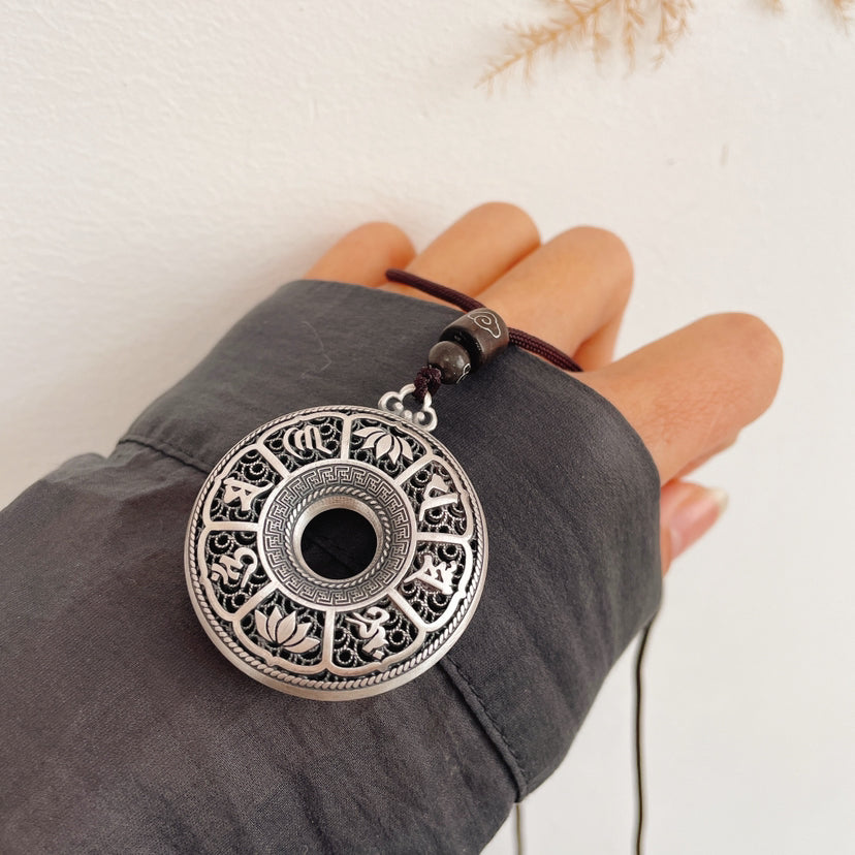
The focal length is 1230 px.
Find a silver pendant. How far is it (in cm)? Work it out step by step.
Position in the image: (315, 600)
Endpoints: (225, 656), (445, 448)
Apparent size = sqrt((445 - 225)^2 + (656 - 448)^2) = 303 px
True size: about 4.4 cm
Depth = focal length * true size / apparent size = 1230 * 4.4 / 303 = 17.9 cm
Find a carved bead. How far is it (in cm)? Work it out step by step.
Position in the image: (478, 335)
Endpoints: (443, 329), (509, 340)
Apparent size = sqrt((509 - 443)^2 + (340 - 329)^2) = 67 px
True size: about 1.1 cm
Depth = focal length * true size / apparent size = 1230 * 1.1 / 67 = 20.2 cm
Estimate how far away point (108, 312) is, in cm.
24.2
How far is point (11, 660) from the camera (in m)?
0.175
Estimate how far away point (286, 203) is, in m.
0.243
